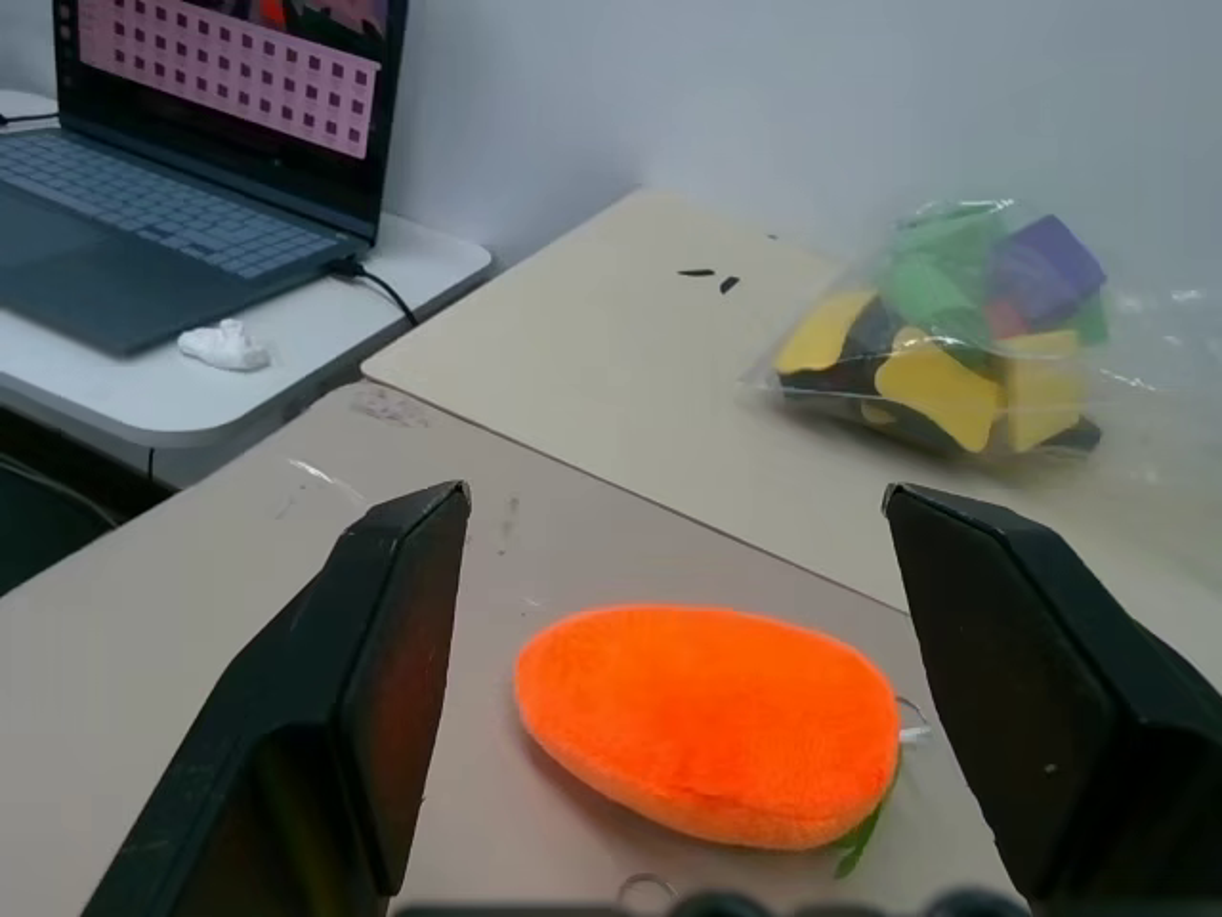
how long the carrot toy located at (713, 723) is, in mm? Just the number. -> 96
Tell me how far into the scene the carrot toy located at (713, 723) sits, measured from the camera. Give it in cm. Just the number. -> 17.5
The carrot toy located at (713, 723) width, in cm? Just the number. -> 5.6
